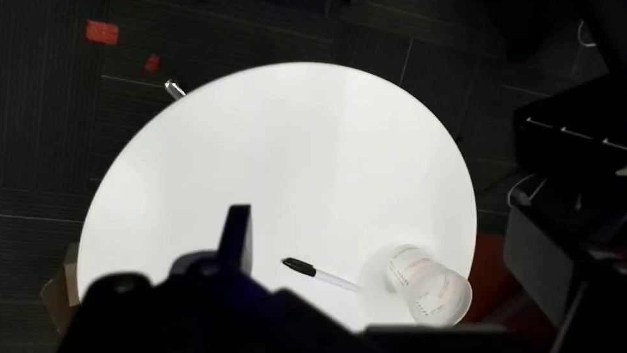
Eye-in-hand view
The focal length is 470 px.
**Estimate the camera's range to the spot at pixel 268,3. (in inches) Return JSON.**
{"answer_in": 49.1}

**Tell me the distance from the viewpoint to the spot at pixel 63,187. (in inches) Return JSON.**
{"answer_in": 47.7}

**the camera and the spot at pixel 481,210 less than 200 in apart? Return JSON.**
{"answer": true}

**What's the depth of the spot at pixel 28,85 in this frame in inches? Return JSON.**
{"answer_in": 43.9}

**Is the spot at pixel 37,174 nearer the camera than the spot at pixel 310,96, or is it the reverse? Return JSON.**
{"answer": "spot at pixel 310,96"}

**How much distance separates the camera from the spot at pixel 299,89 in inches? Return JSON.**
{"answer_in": 24.4}

